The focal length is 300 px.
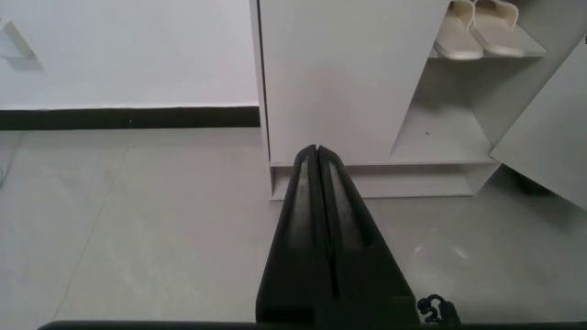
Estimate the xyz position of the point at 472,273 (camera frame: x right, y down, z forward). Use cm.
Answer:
(42.9, 24.4, 69.3)

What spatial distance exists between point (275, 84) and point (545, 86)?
0.495 meters

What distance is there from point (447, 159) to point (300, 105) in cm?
38.7

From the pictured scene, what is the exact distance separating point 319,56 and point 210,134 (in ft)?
1.798

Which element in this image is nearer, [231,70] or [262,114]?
[262,114]

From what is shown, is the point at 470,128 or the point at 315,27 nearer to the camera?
the point at 315,27

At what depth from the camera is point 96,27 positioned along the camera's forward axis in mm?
718

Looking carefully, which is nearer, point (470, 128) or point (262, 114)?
point (262, 114)

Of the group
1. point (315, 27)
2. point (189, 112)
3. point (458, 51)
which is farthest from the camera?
point (189, 112)

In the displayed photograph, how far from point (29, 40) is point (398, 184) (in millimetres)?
1004

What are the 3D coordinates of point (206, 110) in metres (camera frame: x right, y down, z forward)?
(-0.252, -0.178, 0.903)

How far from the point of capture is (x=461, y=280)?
0.682 m

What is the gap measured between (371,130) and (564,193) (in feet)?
1.455

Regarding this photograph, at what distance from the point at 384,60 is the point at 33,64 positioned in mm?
885

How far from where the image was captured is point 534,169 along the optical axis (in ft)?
2.110

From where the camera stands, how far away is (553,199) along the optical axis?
815mm

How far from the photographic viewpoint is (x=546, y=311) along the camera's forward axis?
0.644 meters

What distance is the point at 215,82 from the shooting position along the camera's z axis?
33.20 inches

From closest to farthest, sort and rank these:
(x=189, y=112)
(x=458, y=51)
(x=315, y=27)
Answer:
(x=315, y=27)
(x=458, y=51)
(x=189, y=112)

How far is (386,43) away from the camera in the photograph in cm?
46.3

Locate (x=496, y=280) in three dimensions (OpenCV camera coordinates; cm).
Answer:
(47.9, 25.6, 68.3)

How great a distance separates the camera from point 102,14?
0.696m

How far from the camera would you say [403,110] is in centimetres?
56.8
